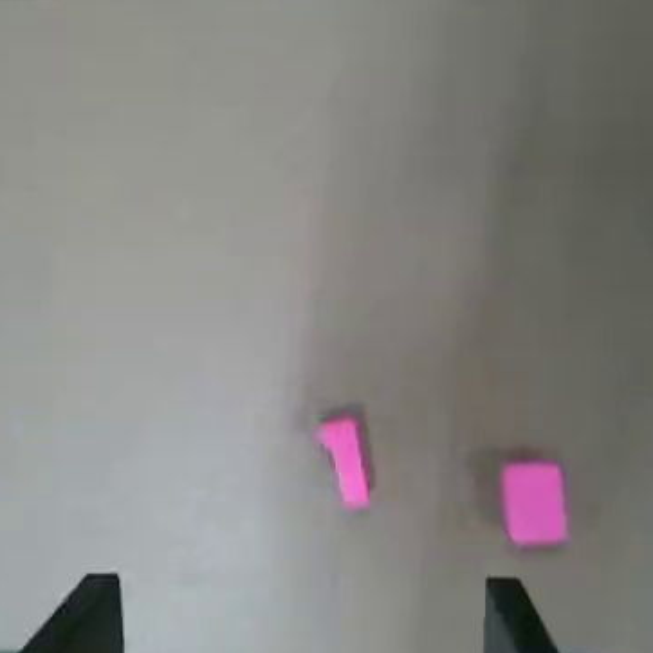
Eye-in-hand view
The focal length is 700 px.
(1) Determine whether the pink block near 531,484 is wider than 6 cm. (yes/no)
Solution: No
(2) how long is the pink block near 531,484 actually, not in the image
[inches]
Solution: 1.4 in or so.
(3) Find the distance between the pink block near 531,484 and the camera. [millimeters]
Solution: Roughly 290 mm from the viewpoint.
